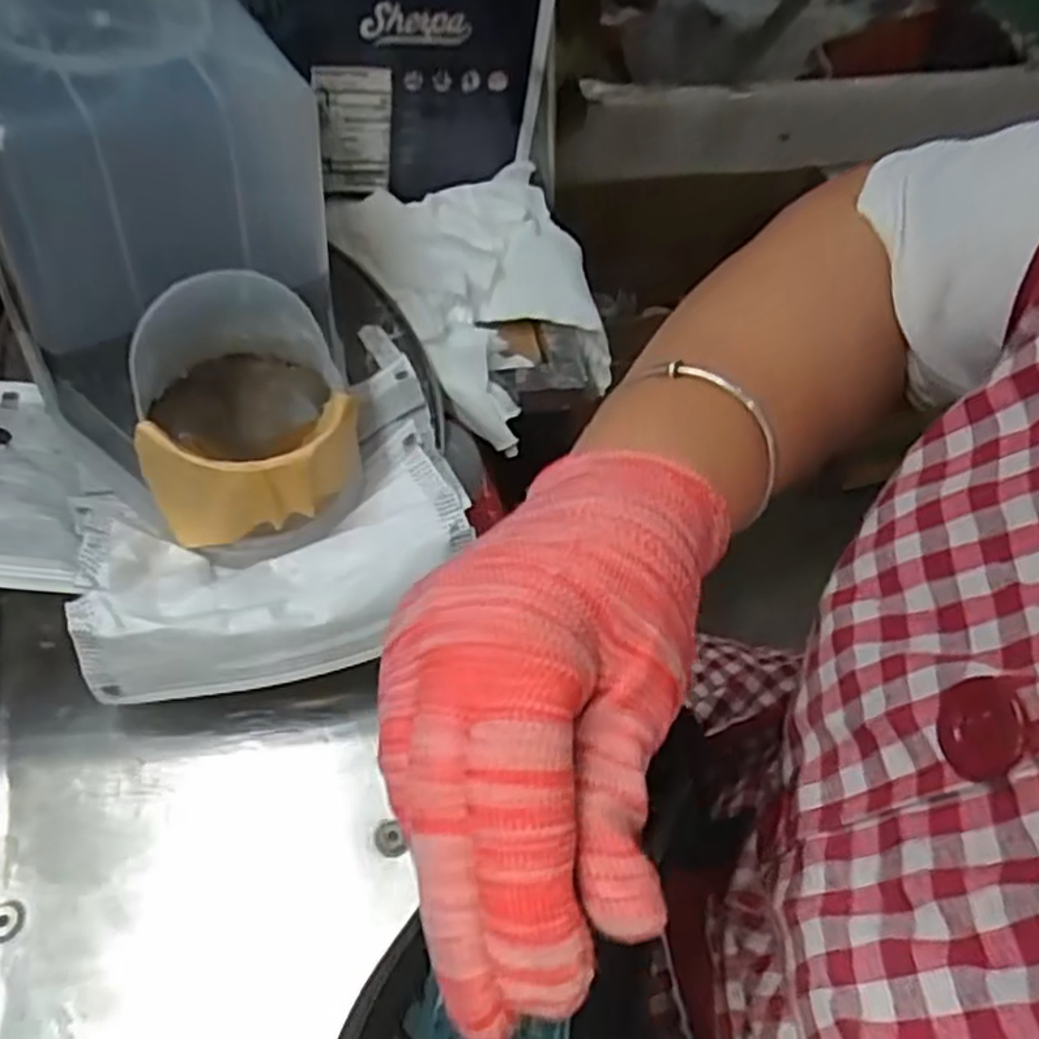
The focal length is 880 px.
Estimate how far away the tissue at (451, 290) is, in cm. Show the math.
Endpoints: (343, 201), (512, 455)
Physical size ≈ 18.8 cm
Size in pixels = √((512 − 343)² + (455 − 201)²) = 305 px
Distance = focal length × physical size / size in pixels = 880 × 18.8 / 305 = 54.2 cm
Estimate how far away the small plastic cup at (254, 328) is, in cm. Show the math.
Endpoints: (240, 270), (240, 567)
Physical size ≈ 12.9 cm
Size in pixels = 567 − 270 = 297 px
Distance = focal length × physical size / size in pixels = 880 × 12.9 / 297 = 38.2 cm
